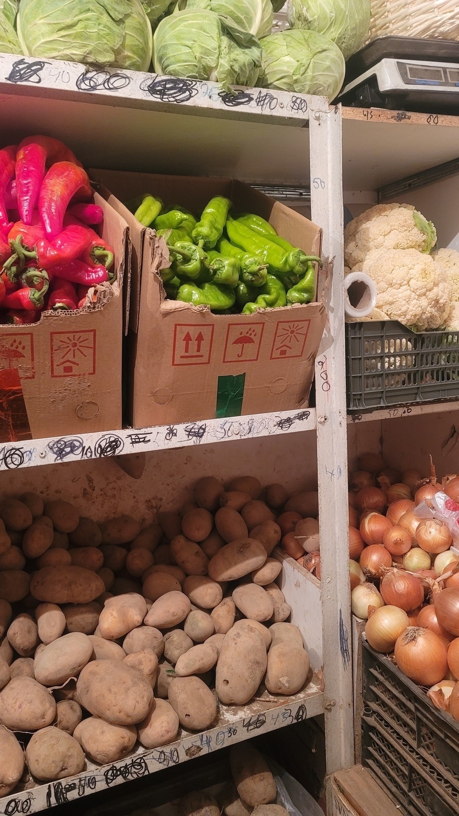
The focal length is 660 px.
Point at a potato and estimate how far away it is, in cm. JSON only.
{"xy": [239, 667], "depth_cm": 99.9}
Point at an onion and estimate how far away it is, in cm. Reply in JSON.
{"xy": [422, 655], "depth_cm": 99.4}
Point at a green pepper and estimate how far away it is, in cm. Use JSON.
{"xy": [207, 295], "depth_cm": 92.6}
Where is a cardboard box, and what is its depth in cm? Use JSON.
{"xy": [204, 338], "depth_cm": 88.6}
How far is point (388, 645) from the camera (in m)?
1.062
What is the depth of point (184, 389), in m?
0.915
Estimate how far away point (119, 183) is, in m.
1.150
